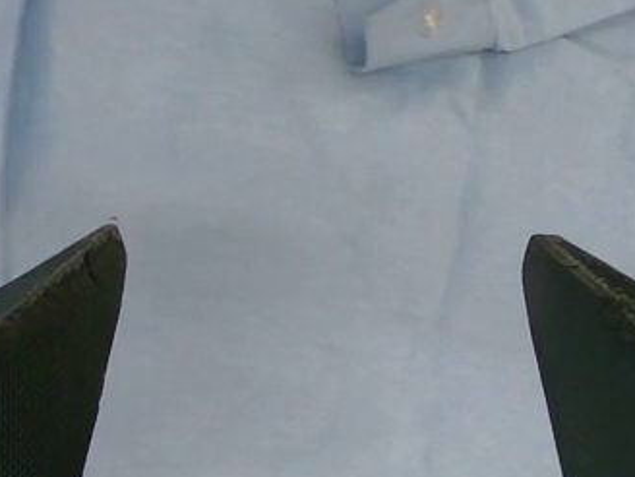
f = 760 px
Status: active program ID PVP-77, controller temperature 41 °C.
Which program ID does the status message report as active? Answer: The active program ID is PVP-77.
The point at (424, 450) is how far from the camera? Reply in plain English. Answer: It's roughly 0.312 meters from the lens.
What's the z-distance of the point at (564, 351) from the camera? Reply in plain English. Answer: About 0.127 meters from the camera.
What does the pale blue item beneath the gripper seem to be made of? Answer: It seems to be made of a soft woven fabric, such as cotton.
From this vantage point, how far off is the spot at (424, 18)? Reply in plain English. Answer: Approximately 0.296 meters.
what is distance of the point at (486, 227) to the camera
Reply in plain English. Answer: 0.308 meters or so.
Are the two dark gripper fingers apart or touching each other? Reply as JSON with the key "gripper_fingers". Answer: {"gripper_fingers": "apart"}
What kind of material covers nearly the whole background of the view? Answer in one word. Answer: Fabric
